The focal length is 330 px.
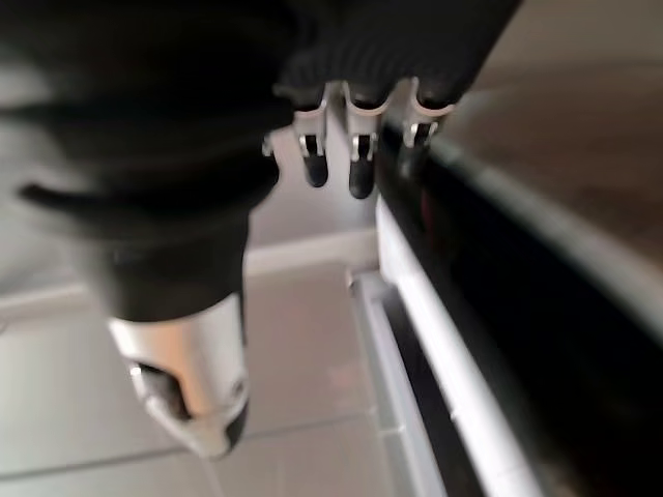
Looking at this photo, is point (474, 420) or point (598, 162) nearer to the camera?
point (474, 420)

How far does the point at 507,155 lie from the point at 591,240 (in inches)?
3.03

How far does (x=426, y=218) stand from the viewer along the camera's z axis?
0.454ft

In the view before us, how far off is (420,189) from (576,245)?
66 mm

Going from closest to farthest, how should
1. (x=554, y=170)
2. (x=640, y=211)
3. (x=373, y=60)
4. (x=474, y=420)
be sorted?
(x=373, y=60) < (x=474, y=420) < (x=640, y=211) < (x=554, y=170)

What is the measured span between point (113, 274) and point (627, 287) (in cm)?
11.9

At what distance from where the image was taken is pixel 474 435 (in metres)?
0.091

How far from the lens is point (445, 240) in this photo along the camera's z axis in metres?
0.128

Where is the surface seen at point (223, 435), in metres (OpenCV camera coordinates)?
(-0.032, 0.058, 0.112)

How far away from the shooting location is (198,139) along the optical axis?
0.051 m

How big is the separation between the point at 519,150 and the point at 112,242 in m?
0.169

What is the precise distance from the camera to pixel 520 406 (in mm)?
82

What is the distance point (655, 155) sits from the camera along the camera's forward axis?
0.140 m

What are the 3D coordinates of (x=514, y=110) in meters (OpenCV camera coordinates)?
(0.113, -0.088, 0.187)

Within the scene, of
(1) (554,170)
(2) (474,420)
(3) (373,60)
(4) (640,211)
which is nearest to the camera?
(3) (373,60)

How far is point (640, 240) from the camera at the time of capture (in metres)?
0.087

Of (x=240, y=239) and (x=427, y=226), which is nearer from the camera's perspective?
(x=240, y=239)

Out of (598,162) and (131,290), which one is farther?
(598,162)

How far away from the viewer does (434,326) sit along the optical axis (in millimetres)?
117

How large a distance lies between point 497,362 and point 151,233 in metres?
0.093

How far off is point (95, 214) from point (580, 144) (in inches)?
7.64

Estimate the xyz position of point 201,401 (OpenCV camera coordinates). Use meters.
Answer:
(-0.035, 0.042, 0.101)

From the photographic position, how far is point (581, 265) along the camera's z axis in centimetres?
8.9
